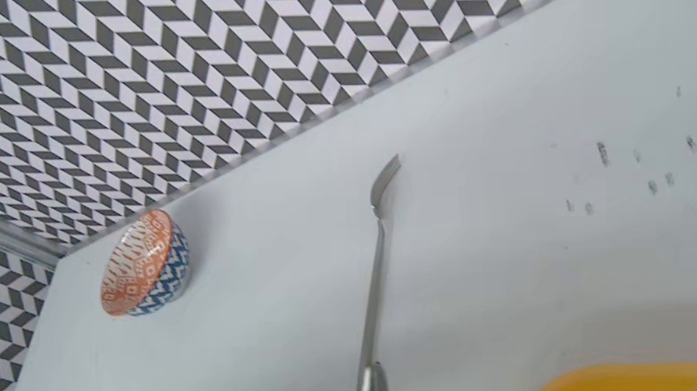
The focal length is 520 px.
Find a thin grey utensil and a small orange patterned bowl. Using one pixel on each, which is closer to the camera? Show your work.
Thin grey utensil: at (377, 273), depth ≈ 42.2 cm
Small orange patterned bowl: at (146, 273), depth ≈ 58.1 cm
Comparison: 42.2 < 58.1
Closer to the camera: thin grey utensil
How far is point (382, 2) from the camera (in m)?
0.477
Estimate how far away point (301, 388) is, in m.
0.418
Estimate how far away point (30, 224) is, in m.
0.783
